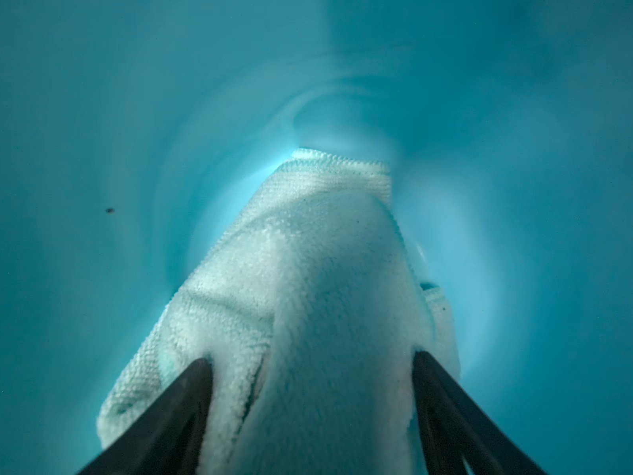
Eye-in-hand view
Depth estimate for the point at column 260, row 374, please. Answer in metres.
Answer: Roughly 0.082 m
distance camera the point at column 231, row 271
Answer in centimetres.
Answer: Roughly 10.2 cm
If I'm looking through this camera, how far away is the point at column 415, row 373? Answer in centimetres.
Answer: Roughly 9.1 cm
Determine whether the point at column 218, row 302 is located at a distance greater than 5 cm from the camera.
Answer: Yes
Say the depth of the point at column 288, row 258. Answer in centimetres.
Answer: Roughly 9.2 cm
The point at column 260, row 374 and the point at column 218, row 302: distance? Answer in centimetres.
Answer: Roughly 3.1 cm
